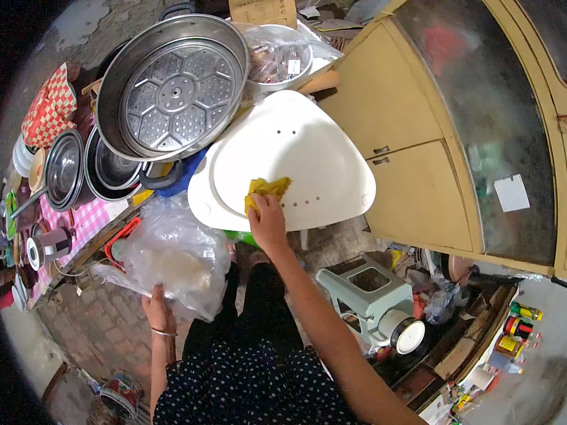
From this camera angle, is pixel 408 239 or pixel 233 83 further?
pixel 408 239

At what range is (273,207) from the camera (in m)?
0.458

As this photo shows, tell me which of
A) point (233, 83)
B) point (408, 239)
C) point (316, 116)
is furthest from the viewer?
point (408, 239)

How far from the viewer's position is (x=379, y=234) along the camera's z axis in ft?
3.865

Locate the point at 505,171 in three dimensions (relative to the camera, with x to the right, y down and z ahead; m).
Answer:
(0.585, -0.126, 0.345)

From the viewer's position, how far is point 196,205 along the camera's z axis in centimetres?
46.6

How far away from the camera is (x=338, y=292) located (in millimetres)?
1045

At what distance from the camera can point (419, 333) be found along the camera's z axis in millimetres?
717

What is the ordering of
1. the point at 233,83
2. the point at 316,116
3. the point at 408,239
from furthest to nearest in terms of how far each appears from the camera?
1. the point at 408,239
2. the point at 316,116
3. the point at 233,83

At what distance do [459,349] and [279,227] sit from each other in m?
1.116

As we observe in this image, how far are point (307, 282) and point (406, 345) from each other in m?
0.749

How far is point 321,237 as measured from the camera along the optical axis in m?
1.206

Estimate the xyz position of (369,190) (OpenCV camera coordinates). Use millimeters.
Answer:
(229, -62, 551)

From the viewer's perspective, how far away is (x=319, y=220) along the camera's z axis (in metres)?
0.563

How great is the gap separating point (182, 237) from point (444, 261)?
1.204 m

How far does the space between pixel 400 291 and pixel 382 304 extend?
114mm

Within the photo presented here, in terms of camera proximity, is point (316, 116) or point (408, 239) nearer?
point (316, 116)

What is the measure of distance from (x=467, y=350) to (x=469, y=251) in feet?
1.975

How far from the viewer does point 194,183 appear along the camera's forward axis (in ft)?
1.517

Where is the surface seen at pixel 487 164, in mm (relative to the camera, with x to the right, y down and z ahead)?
(560, -147, 396)

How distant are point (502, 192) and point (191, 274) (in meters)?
0.836

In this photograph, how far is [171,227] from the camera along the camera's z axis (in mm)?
533
